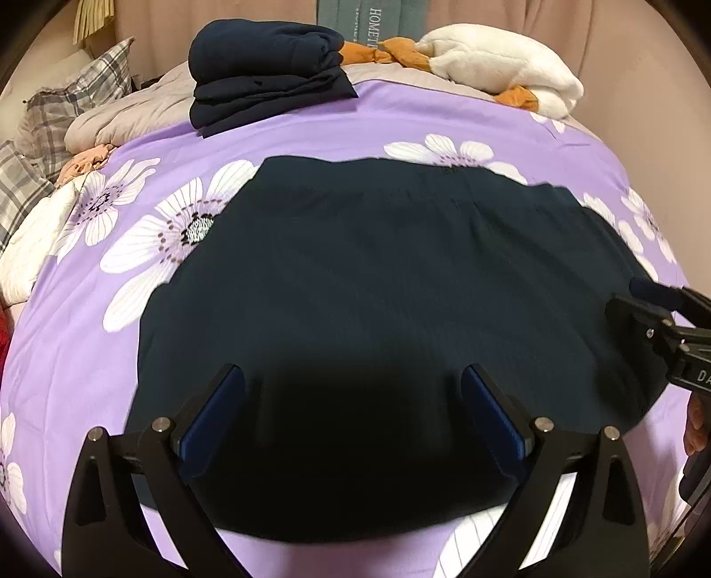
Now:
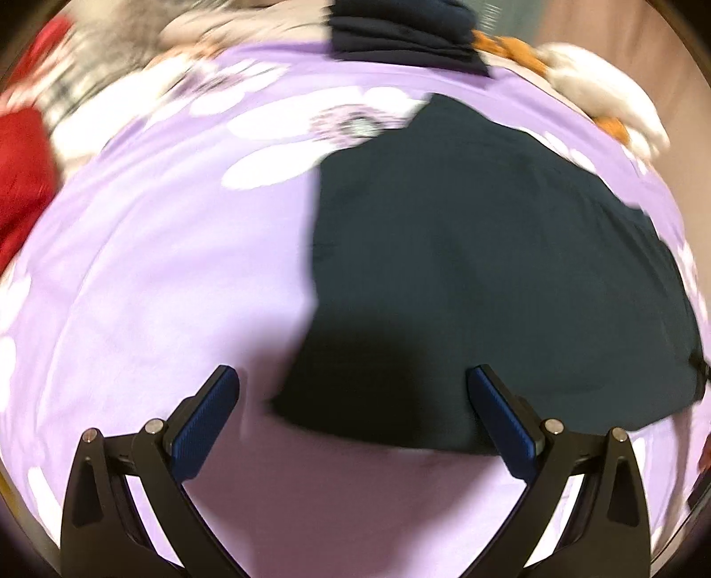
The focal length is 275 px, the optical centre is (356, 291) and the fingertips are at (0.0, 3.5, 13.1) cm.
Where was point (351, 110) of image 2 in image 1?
[193, 210]
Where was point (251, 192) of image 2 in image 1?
[121, 333]
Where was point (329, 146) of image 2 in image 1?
[170, 265]
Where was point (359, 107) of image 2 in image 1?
[200, 204]
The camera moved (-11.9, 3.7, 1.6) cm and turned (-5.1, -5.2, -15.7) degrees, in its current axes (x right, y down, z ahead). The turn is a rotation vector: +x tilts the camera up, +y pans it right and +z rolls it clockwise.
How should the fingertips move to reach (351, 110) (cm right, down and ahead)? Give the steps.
Same point in image 1: (193, 210)
Lens distortion: too large to triangulate
Depth by eye: about 24.7 cm
Right of the camera: about -0.6 cm
Down from the camera: about -19.4 cm
From the fingertips = (right, down, depth) - fingertips = (-0.6, -19.4, 24.7) - (0.0, 3.5, 13.1) = (-0.6, -22.9, 11.6) cm
Would closing now pinch that exact spot? no
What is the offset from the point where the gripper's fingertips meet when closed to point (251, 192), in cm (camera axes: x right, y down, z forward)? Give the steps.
Same point in image 1: (121, 333)
Lens distortion: too large to triangulate
Depth by eye: about 17.6 cm
Right of the camera: about -7.5 cm
Down from the camera: about -7.1 cm
From the fingertips = (right, down, depth) - fingertips = (-7.5, -7.1, 17.6) - (0.0, 3.5, 13.1) = (-7.5, -10.6, 4.5) cm
Would closing now pinch that exact spot? no
